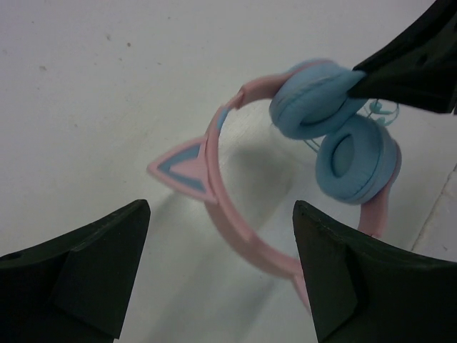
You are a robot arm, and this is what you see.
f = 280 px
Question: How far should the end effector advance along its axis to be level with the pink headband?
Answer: 5.2 centimeters

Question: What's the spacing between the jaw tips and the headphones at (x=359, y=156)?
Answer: 16.8 centimeters

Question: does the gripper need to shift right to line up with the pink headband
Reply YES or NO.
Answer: NO

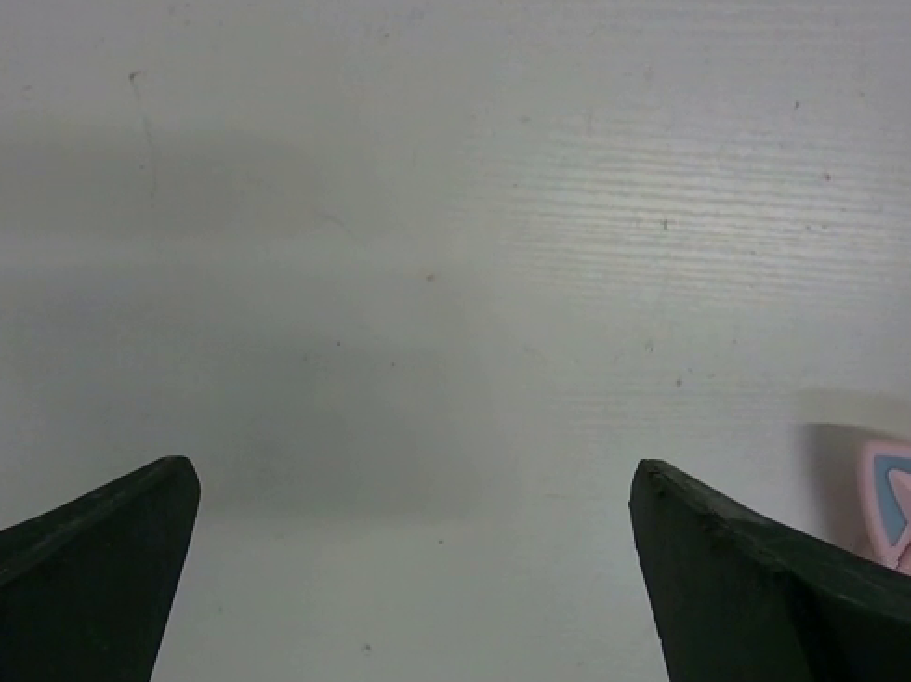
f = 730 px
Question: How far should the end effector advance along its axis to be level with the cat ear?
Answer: 5.1 centimeters

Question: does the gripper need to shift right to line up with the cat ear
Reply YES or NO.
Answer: YES

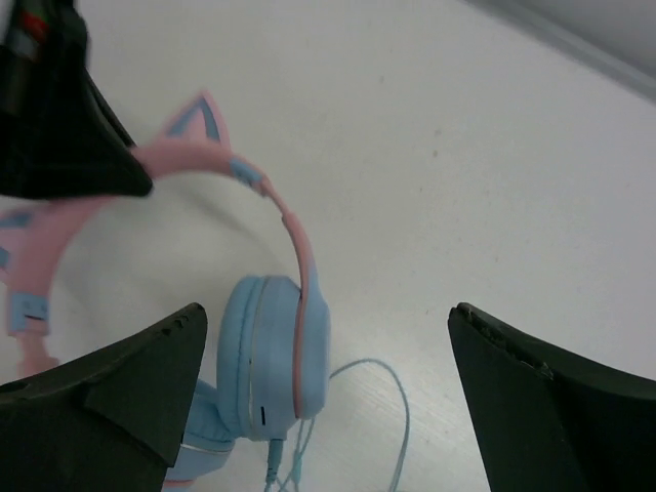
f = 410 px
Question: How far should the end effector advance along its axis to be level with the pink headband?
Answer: 8.4 centimeters

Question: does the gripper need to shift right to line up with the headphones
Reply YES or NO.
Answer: NO

